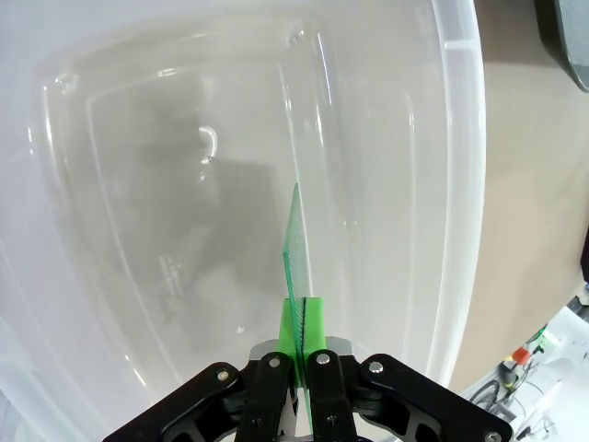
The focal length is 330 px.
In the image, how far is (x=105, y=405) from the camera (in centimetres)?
21.4

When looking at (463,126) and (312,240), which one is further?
(312,240)

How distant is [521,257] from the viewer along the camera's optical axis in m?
0.35

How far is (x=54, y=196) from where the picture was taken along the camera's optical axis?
0.16 meters

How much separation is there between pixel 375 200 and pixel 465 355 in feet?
0.93

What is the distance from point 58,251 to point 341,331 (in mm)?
220

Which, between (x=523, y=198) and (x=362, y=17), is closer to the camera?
(x=362, y=17)

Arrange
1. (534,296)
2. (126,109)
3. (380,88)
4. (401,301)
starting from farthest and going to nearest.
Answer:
(534,296)
(401,301)
(380,88)
(126,109)

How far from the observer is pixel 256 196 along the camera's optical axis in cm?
20.3

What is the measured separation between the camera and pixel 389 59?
0.20 metres

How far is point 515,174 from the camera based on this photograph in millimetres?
294

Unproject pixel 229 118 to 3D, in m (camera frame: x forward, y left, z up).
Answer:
(0.182, 0.037, 0.061)

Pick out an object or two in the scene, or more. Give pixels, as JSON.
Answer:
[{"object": "PCB", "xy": [294, 243]}]

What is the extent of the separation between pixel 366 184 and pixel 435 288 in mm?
140

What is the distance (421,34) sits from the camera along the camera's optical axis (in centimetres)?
20.6

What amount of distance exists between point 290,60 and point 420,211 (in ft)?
0.51

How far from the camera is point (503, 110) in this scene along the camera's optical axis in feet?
0.85

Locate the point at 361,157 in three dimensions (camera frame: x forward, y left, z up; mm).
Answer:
(222, -45, 47)
